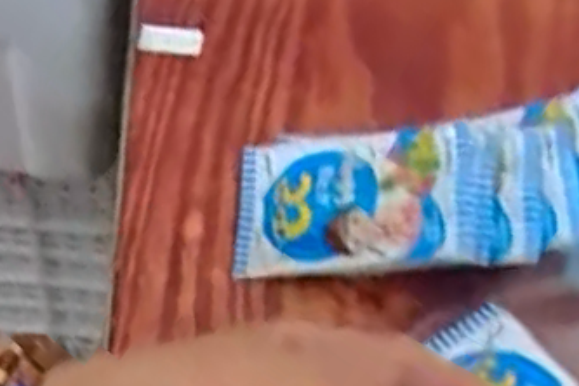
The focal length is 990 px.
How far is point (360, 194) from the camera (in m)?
0.426
